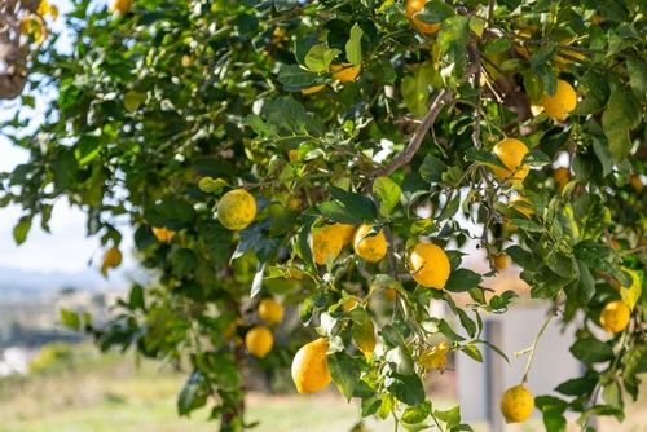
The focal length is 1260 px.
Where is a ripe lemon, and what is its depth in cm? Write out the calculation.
Position in the image: (311, 367)
Edge pixels: (307, 392), (317, 339)
Apparent size = sqrt((317 - 307)^2 + (392 - 339)^2) = 54 px
Actual size ≈ 7.4 cm
Distance = focal length * actual size / apparent size = 1260 * 7.4 / 54 = 172.7 cm
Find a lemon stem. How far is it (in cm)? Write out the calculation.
Position in the image: (538, 336)
Edge pixels: (522, 383), (560, 291)
Apparent size = sqrt((560 - 522)^2 + (383 - 291)^2) = 100 px
Actual size ≈ 16.1 cm
Distance = focal length * actual size / apparent size = 1260 * 16.1 / 100 = 202.9 cm
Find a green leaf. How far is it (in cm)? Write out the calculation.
Position in the image: (621, 120)
Edge pixels: (617, 162), (625, 87)
Apparent size = sqrt((625 - 617)^2 + (162 - 87)^2) = 75 px
Actual size ≈ 11.7 cm
Distance = focal length * actual size / apparent size = 1260 * 11.7 / 75 = 196.6 cm
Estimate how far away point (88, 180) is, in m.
2.693
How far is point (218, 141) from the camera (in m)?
2.579
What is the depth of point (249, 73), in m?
2.477
